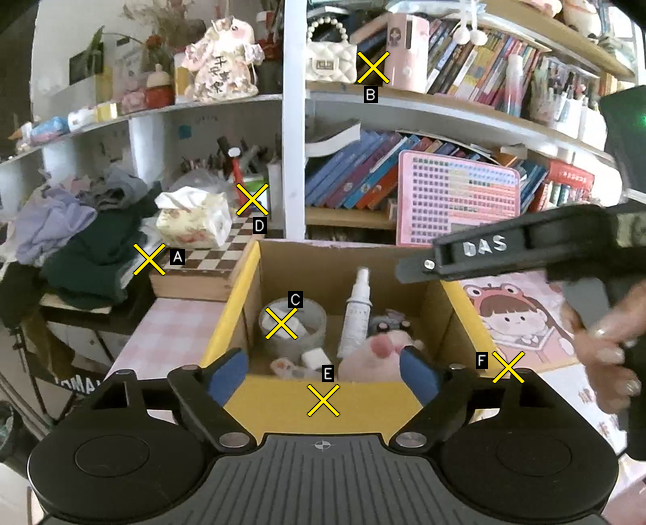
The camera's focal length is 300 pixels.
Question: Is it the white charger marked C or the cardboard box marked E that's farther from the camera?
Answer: The white charger

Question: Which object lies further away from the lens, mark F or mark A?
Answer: Mark A

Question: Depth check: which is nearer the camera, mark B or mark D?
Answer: Mark B

